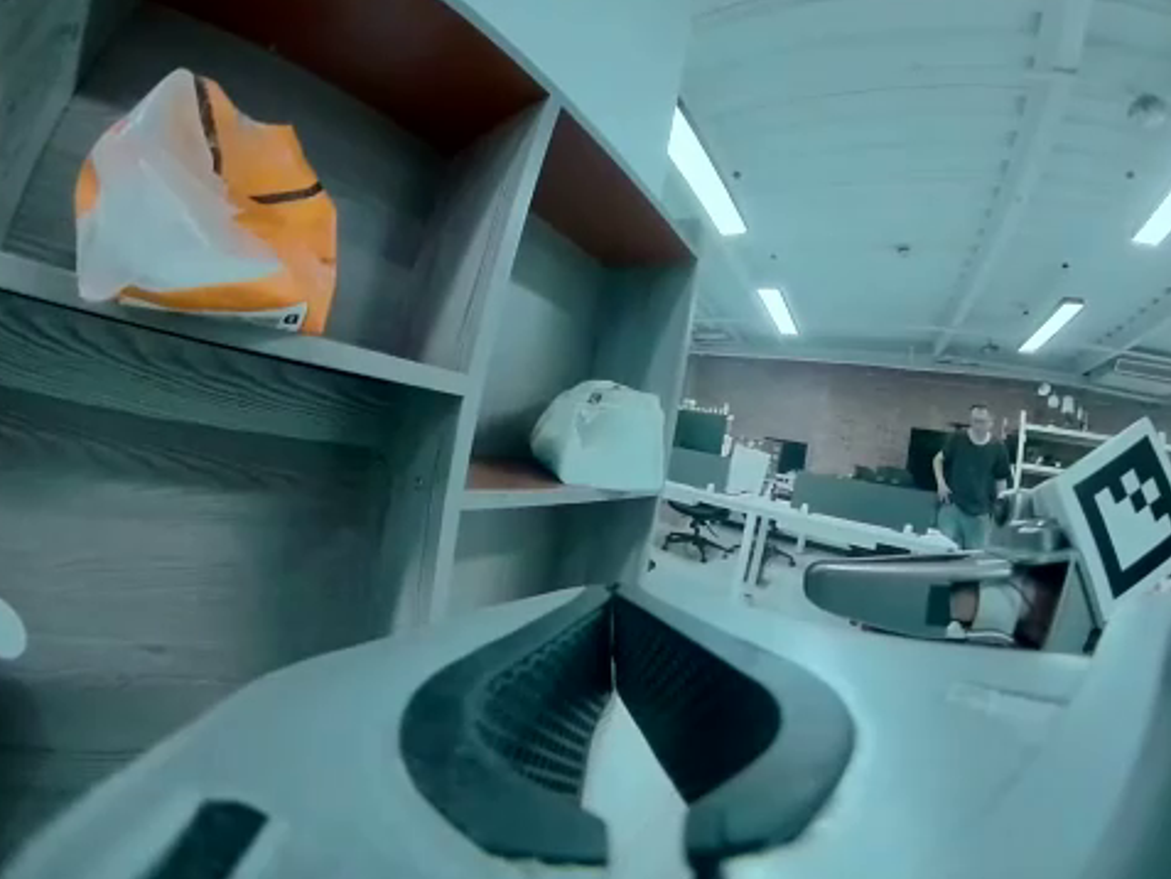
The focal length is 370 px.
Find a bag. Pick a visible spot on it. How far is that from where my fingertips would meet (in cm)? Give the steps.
Where the fingertips would meet: pixel (623, 582), depth ≈ 11.0 cm
Bag: pixel (597, 435), depth ≈ 30.5 cm
Forward = object depth - fingertip depth = 30.5 - 11.0 = 19.5 cm
Right of the fingertips ≈ -0.8 cm
Down from the fingertips ≈ -3.4 cm
Distance = sqrt(forward^2 + right^2 + down^2) = sqrt(19.5^2 + (-0.8)^2 + (-3.4)^2) = 19.8 cm
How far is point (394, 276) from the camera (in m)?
0.271
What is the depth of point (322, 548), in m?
0.244
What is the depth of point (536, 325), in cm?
40.4
